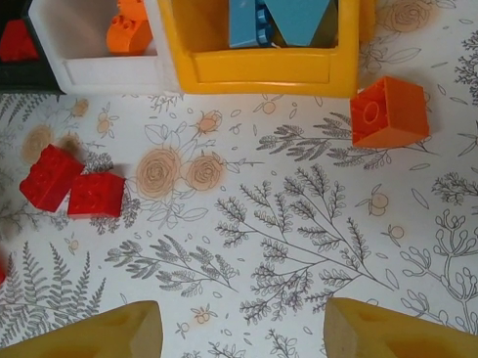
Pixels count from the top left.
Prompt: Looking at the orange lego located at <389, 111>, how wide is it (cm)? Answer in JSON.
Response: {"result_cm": 4.2}

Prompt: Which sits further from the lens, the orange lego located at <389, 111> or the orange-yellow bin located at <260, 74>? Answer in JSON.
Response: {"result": "orange-yellow bin"}

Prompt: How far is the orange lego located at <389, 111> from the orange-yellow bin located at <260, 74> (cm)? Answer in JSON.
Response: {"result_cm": 8.0}

